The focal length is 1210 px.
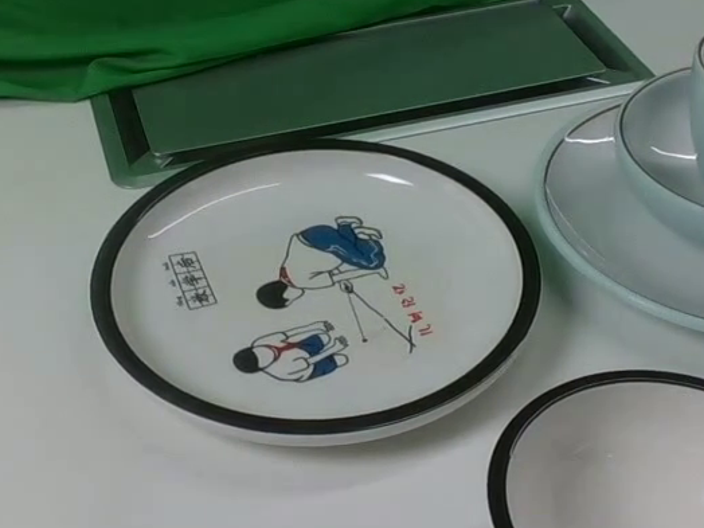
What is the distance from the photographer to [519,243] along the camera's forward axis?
20.62 inches

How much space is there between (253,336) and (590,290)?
0.489 feet

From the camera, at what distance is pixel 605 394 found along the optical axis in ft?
1.36

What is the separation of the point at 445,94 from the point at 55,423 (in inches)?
11.25

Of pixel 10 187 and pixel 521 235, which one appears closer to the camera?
pixel 521 235

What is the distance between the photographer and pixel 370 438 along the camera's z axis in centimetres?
44.4

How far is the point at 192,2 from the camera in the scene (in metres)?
0.68

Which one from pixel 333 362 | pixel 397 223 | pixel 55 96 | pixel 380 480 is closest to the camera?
pixel 380 480

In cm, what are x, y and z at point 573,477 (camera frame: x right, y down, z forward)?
(7.5, 7.3, 41.6)

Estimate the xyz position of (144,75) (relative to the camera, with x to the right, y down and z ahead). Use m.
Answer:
(-0.114, -0.104, 0.663)

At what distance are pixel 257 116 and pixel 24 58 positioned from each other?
134mm

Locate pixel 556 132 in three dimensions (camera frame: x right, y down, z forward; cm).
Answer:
(10.6, -6.8, 62.7)

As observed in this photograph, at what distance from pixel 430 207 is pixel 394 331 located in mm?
79

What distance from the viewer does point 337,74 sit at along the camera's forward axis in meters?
0.67

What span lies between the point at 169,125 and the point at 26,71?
0.09 m

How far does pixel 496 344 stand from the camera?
19.04 inches

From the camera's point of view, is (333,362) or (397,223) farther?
(397,223)

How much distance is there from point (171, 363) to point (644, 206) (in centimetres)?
21.4

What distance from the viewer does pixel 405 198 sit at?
566 millimetres

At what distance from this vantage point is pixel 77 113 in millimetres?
650

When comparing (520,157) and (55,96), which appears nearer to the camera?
(520,157)

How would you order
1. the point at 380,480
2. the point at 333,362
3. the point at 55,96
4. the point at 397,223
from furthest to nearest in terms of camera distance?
the point at 55,96, the point at 397,223, the point at 333,362, the point at 380,480

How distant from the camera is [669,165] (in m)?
0.56
